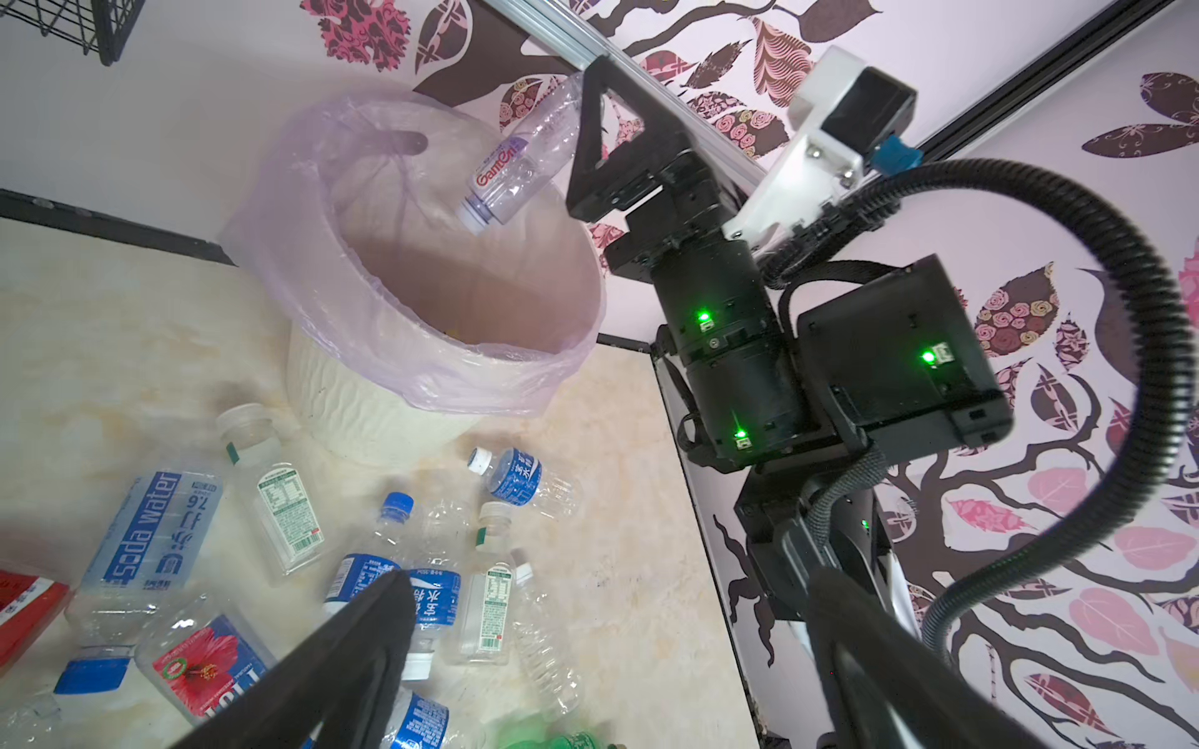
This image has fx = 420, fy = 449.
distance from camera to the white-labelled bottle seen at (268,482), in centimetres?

38.5 centimetres

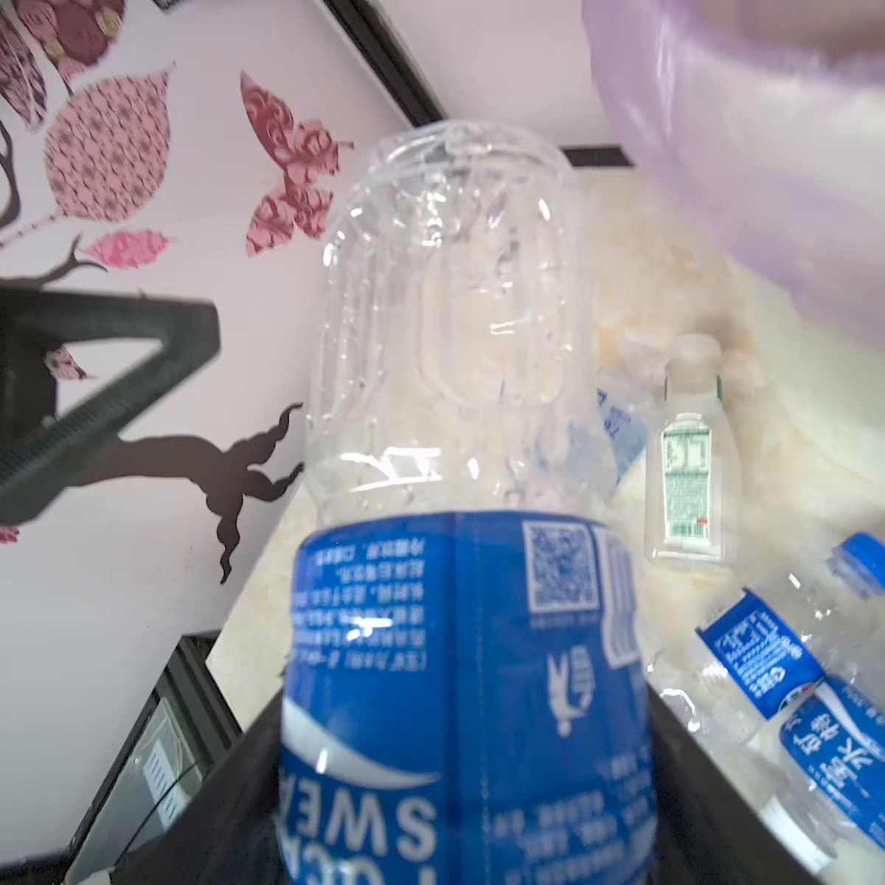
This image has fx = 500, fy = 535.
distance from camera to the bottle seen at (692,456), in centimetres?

33.2 centimetres

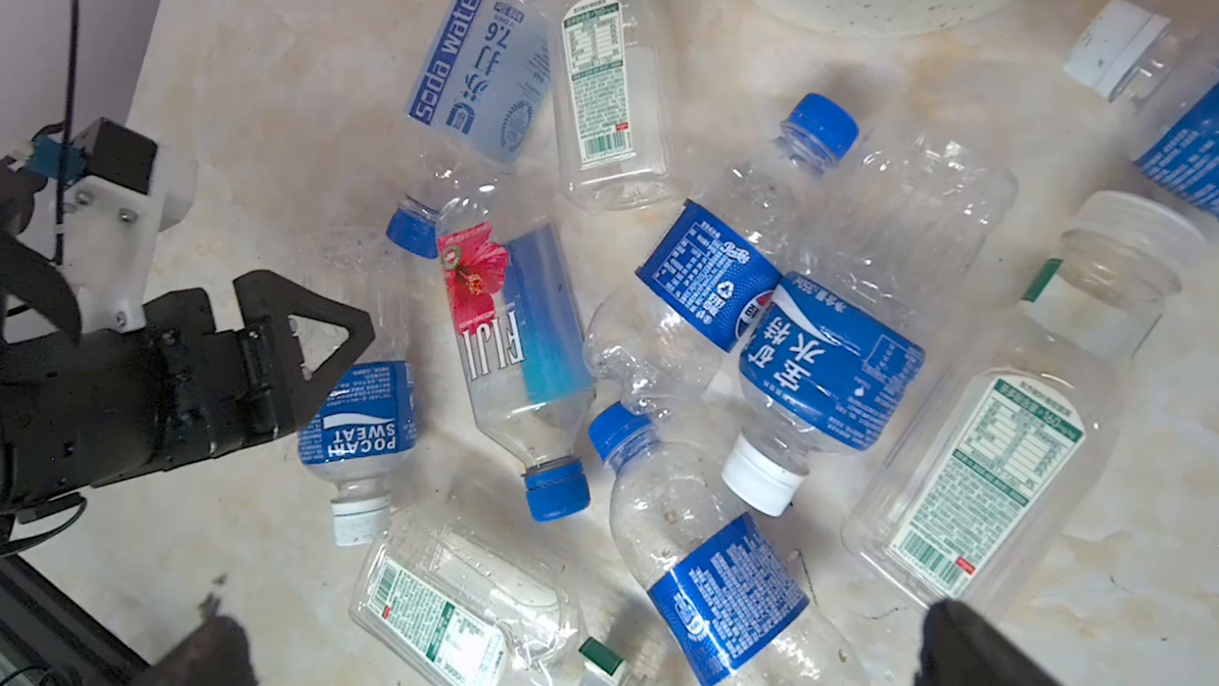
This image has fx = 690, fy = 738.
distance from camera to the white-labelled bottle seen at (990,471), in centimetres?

24.3 centimetres

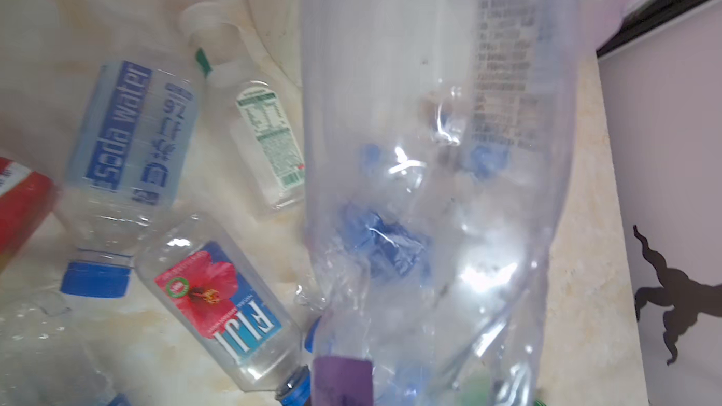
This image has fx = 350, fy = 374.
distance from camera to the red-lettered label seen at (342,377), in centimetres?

5.0 centimetres

